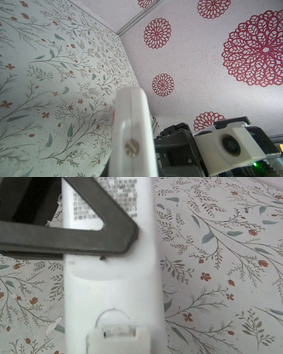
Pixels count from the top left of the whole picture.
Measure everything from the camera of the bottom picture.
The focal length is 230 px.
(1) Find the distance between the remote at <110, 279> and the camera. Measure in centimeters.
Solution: 10.9 centimeters
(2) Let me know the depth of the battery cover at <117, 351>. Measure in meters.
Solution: 0.091 meters
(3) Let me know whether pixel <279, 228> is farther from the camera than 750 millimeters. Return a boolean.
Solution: false
